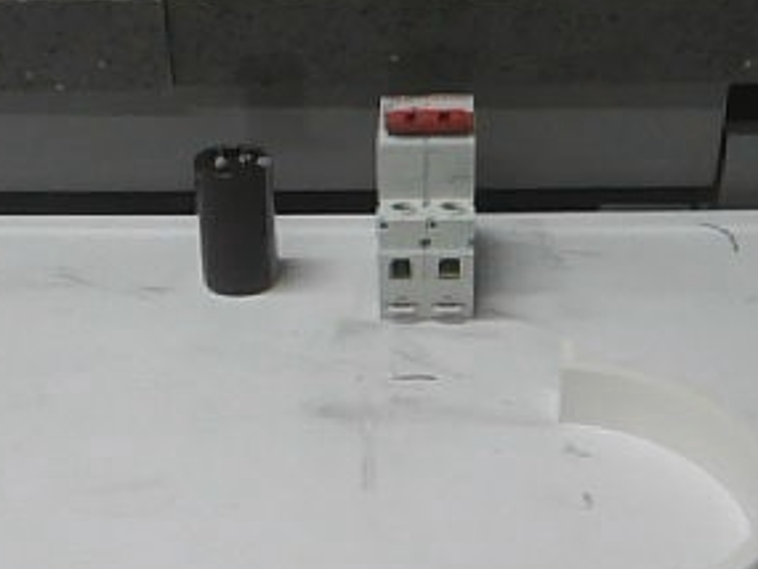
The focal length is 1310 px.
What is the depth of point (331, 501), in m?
0.40
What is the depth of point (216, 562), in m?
0.38
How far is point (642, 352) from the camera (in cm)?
46.7
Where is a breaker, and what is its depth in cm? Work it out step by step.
Location: (426, 136)
Edges: (425, 97), (425, 317)
Span in pixels = 317 − 97 = 220 px
Real span ≈ 7.9 cm
Distance = focal length × real span ÷ span in pixels = 1310 × 7.9 ÷ 220 = 47.0 cm
